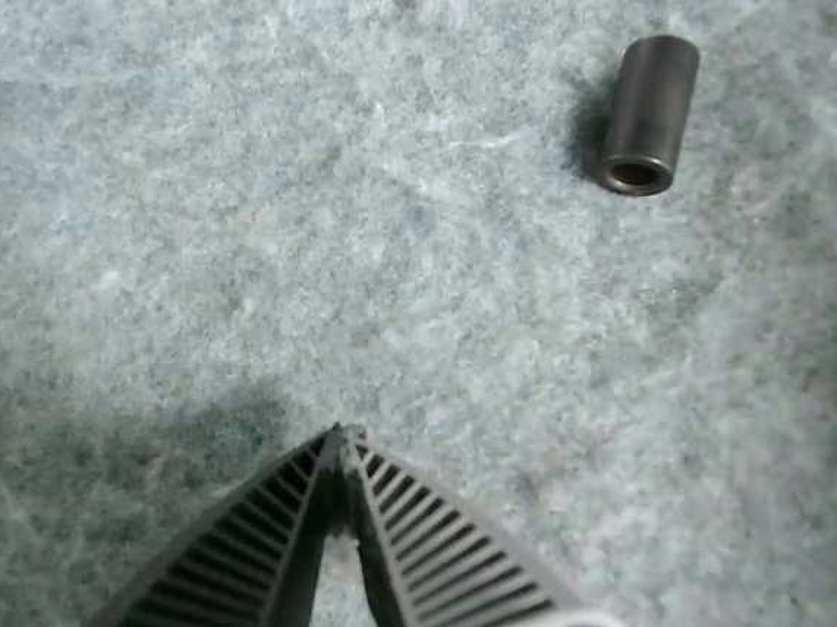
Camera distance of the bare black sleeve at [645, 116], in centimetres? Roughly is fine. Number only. 15
